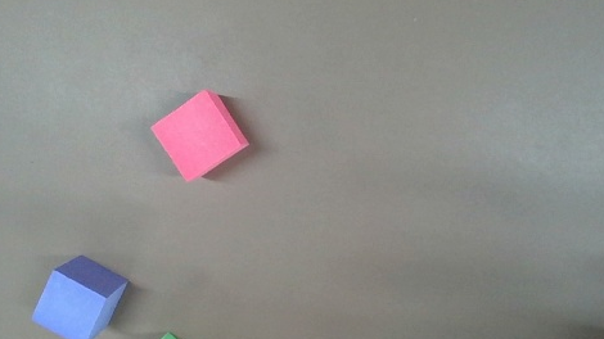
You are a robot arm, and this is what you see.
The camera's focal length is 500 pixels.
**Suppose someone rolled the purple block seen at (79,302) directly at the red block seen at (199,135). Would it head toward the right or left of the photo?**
right

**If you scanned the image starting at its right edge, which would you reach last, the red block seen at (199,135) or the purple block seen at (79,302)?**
the purple block

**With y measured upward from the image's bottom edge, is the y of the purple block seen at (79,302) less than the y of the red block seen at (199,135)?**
yes

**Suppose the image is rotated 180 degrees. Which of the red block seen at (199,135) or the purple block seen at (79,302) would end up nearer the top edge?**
the purple block

